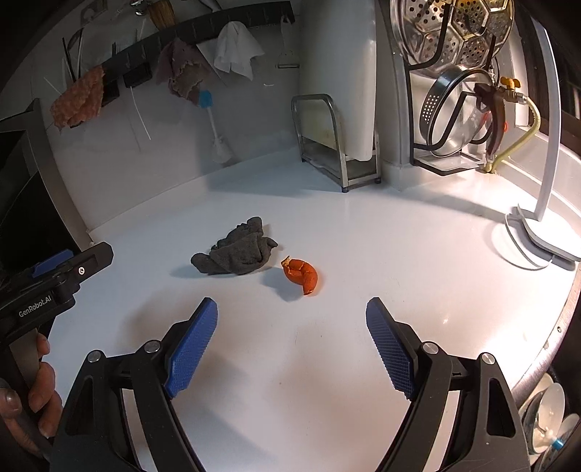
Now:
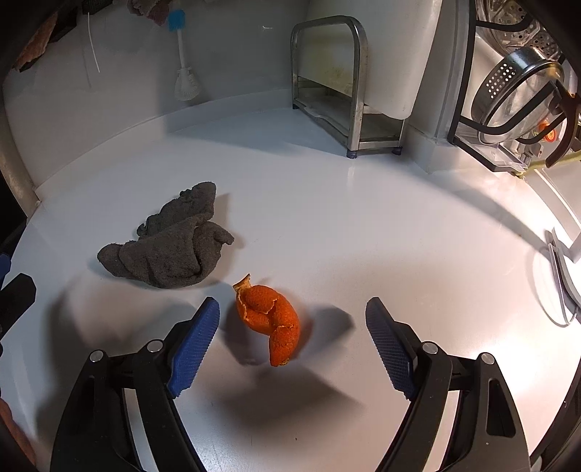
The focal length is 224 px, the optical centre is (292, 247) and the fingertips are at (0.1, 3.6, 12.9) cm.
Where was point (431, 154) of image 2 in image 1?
[398, 177]
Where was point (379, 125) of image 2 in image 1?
[360, 165]
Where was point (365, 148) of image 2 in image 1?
[354, 184]
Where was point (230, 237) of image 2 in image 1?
[275, 243]
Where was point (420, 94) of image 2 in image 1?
[384, 135]
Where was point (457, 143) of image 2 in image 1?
[417, 163]
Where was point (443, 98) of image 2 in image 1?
[398, 133]
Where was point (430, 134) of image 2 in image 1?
[397, 162]
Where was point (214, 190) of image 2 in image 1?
[261, 221]
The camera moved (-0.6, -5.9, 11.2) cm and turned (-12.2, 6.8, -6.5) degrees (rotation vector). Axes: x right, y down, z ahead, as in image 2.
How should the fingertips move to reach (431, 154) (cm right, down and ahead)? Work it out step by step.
Match in image 1: (398, 177)
Lens distortion: too large to triangulate
Depth by eye ≈ 20.9 cm
Right of the camera ≈ 16.4 cm
Down from the camera ≈ -11.0 cm
Offset = (right, down, depth) − fingertips = (16.4, -11.0, 20.9) − (0.1, 3.6, 12.9) = (16.3, -14.6, 8.0) cm
Between the fingers? no
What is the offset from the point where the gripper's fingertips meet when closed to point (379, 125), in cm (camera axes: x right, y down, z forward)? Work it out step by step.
Match in image 1: (360, 165)
Lens distortion: too large to triangulate
Depth by eye ≈ 22.0 cm
Right of the camera ≈ 10.3 cm
Down from the camera ≈ -14.4 cm
Offset = (right, down, depth) − fingertips = (10.3, -14.4, 22.0) − (0.1, 3.6, 12.9) = (10.2, -18.0, 9.1) cm
Between the fingers? no
